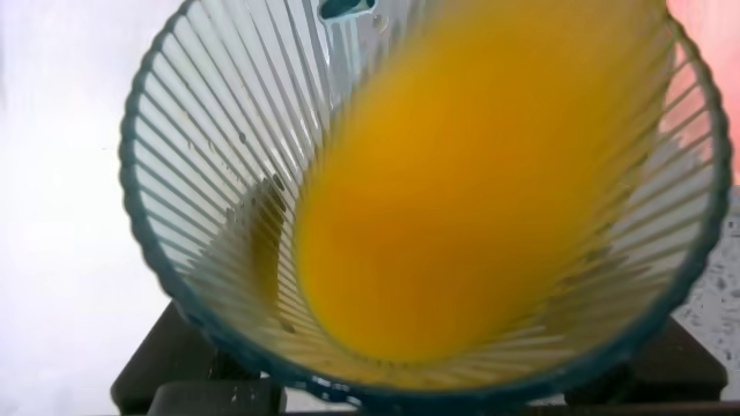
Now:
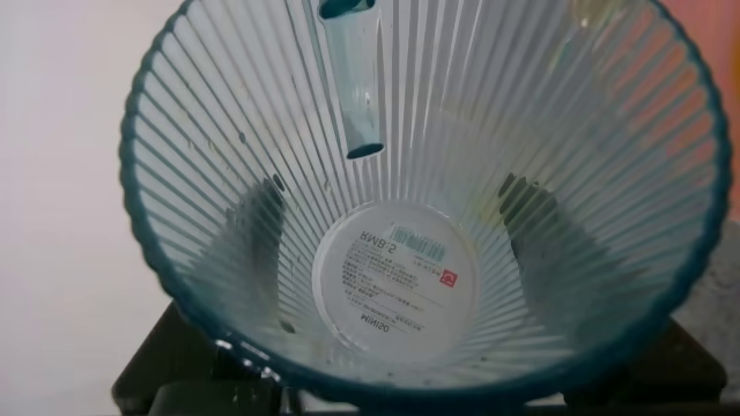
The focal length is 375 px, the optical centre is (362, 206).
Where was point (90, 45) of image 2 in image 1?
out of view
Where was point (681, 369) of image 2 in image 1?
on the gripper
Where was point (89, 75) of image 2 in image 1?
out of view
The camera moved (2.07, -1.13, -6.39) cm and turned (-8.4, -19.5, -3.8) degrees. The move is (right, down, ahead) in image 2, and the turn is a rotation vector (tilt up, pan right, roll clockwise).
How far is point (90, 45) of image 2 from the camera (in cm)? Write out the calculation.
Match in image 1: out of view, so can't triangulate
Depth by eye ≈ 28.5 cm
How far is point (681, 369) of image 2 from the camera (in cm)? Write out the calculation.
Match in image 1: it moves with the camera, so can't triangulate
Depth by eye ≈ 6.9 cm
